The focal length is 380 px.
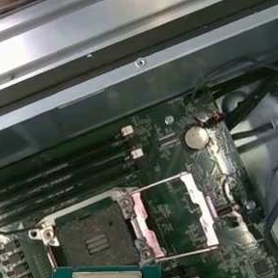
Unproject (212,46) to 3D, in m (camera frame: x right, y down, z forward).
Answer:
(0.037, -0.047, 0.207)

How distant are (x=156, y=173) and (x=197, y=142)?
0.043 meters

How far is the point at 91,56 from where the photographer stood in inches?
7.50

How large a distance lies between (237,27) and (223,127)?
0.511 ft

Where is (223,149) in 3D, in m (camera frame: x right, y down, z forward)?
(0.072, 0.009, 0.345)

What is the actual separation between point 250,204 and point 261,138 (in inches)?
2.52

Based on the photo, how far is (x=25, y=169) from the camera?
320 millimetres

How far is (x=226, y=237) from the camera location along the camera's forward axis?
0.333 m

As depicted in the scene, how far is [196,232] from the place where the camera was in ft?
1.085

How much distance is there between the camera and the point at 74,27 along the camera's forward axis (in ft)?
1.212

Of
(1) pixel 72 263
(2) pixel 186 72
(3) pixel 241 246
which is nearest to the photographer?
(2) pixel 186 72

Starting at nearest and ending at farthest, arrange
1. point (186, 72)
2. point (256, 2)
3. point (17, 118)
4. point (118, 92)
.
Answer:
point (17, 118)
point (256, 2)
point (118, 92)
point (186, 72)

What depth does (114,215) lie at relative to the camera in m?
0.321

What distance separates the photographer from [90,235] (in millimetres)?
317

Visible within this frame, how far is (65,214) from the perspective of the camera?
0.318m

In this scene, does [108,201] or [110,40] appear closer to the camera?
[108,201]

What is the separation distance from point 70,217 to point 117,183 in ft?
0.163

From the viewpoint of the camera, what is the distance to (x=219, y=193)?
13.34 inches

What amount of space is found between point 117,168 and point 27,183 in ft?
0.257

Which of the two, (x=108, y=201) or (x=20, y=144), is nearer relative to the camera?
(x=20, y=144)

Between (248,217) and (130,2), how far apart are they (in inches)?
8.83

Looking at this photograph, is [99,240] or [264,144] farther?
[264,144]

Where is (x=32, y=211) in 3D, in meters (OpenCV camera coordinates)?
(-0.091, 0.062, 0.316)
